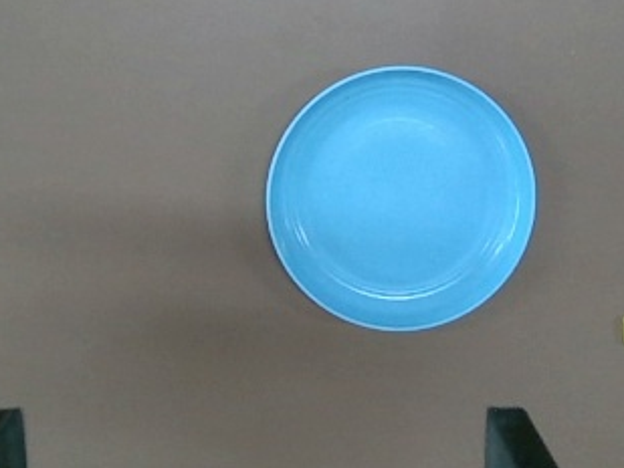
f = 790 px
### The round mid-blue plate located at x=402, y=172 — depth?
59.0 centimetres

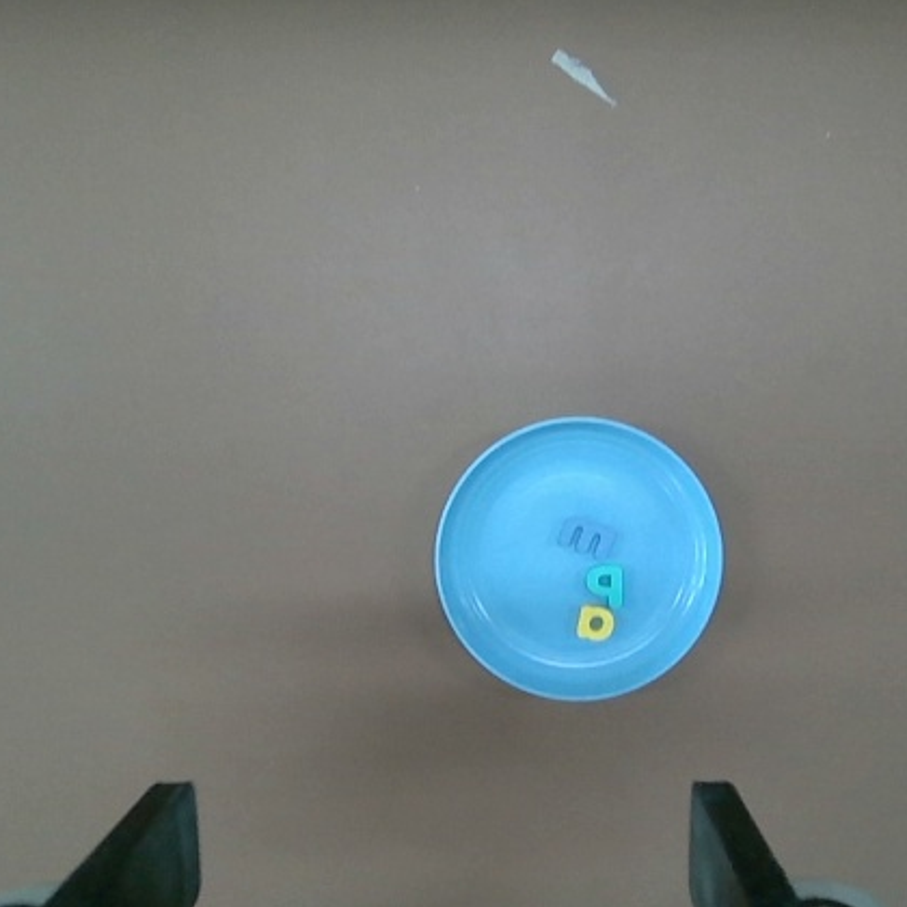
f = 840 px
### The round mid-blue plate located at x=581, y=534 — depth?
59.1 centimetres

